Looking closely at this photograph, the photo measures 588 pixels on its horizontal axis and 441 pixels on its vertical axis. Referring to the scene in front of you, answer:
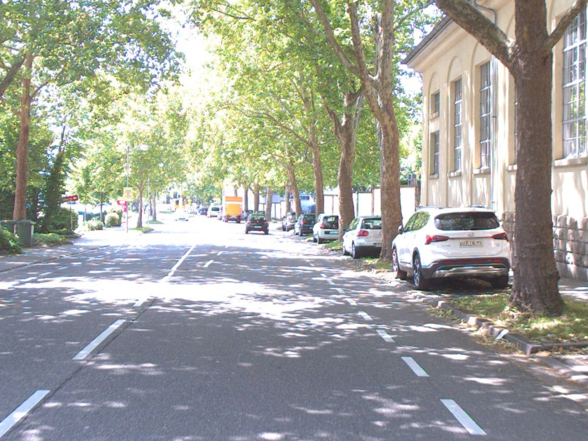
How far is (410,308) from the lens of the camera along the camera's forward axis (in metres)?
13.1

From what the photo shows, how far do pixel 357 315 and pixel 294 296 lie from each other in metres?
2.75

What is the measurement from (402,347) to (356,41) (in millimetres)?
13058

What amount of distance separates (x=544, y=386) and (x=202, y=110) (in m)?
37.5

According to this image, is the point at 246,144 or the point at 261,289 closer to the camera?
the point at 261,289

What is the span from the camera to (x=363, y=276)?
19.7m

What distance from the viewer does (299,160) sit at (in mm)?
58523

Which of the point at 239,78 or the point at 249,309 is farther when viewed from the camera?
the point at 239,78

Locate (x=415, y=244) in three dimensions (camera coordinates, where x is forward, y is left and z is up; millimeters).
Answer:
(16988, -2639, -491)

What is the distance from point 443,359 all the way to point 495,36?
17.2ft

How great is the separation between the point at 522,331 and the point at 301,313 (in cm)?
362

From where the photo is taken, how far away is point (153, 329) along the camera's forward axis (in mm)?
10096

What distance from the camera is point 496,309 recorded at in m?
12.0

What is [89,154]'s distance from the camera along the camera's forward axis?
56.7 meters

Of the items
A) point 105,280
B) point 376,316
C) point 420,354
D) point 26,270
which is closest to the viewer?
point 420,354

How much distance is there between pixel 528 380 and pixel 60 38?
20880mm

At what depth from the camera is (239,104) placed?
44.9 meters

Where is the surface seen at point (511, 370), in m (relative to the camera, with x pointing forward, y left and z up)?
(7.86, -2.19, -1.44)

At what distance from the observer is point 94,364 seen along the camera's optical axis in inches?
309

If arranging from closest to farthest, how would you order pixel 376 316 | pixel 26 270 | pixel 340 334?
pixel 340 334 < pixel 376 316 < pixel 26 270

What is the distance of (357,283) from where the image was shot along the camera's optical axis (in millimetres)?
17465

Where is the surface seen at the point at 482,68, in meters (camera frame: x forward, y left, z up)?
(25.59, -6.20, 4.76)

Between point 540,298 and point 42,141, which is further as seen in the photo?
point 42,141
